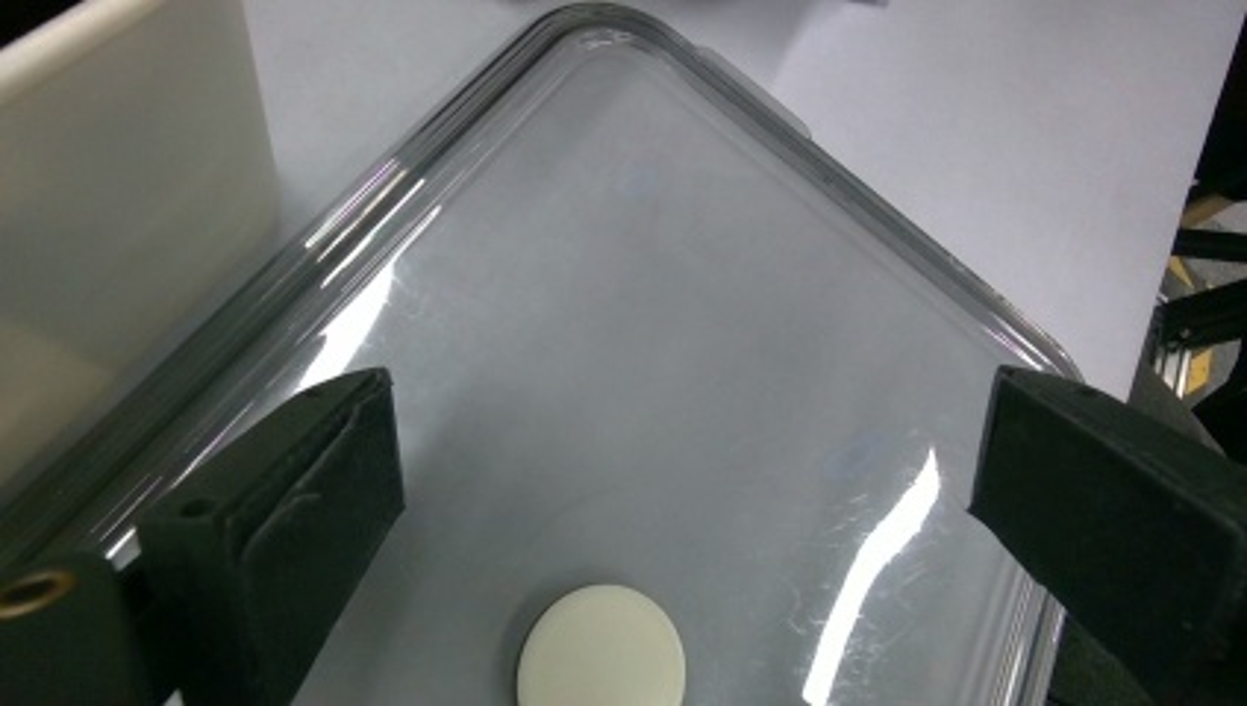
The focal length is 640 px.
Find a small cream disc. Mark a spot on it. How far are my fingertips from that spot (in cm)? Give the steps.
Where the fingertips would meet: at (678, 395), depth ≈ 11.4 cm
Small cream disc: at (604, 654), depth ≈ 12.9 cm
Forward = object depth − fingertip depth = 12.9 − 11.4 = 1.5 cm
Right of the fingertips ≈ -1.4 cm
Down from the fingertips ≈ 5.4 cm
Straight-line distance = √(forward² + right² + down²) = √(1.5² + (-1.4)² + 5.4²) = 5.8 cm
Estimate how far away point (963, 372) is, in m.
0.188
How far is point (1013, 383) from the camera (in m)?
0.078
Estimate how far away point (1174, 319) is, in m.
1.274
